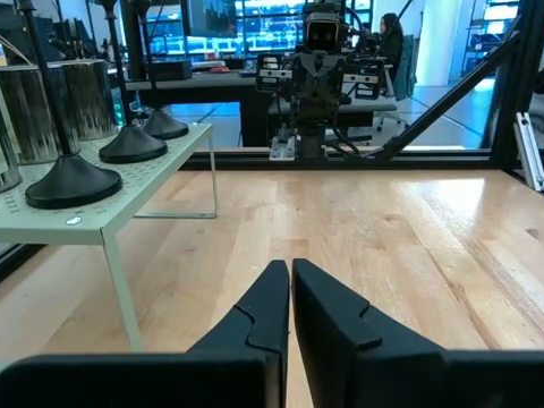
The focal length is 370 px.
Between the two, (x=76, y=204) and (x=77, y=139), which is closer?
(x=76, y=204)

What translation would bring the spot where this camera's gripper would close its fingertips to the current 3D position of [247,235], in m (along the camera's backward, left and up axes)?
(-0.383, 0.037, -0.022)

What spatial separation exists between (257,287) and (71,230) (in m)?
0.18

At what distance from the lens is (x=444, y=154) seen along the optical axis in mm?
752

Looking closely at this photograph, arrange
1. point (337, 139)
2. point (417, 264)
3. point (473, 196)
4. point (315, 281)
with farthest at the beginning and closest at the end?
1. point (337, 139)
2. point (473, 196)
3. point (417, 264)
4. point (315, 281)

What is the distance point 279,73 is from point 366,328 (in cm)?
53.0

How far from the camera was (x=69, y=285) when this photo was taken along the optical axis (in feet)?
1.28

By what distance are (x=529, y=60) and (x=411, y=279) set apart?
498 mm

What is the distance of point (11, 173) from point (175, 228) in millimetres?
251

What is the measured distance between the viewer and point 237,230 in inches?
19.96

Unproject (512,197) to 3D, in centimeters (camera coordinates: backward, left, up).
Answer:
(-59.9, -38.0, 1.0)

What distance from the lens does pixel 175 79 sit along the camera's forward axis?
1056 mm

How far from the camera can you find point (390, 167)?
732mm

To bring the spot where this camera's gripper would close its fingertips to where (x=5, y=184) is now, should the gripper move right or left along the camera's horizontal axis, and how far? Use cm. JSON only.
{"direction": "left", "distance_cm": 21.0}

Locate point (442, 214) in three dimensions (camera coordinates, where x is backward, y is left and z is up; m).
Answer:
(-0.545, -0.247, -0.016)

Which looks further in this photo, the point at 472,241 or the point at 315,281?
the point at 472,241

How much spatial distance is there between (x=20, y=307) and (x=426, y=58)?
438.0cm

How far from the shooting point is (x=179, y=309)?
0.35 metres

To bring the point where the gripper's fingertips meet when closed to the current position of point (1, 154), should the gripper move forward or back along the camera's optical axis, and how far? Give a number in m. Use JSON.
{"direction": "forward", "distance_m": 0.156}

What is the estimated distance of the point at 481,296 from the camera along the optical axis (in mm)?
372

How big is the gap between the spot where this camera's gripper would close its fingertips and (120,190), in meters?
0.21

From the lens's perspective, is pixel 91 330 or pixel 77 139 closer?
pixel 91 330

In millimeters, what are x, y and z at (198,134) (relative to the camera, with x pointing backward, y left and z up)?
(-443, 89, 85)

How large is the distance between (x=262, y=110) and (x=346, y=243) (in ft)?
2.25

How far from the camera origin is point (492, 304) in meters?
0.36

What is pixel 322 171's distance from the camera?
0.73 metres

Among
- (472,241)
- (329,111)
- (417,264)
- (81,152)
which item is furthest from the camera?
(329,111)
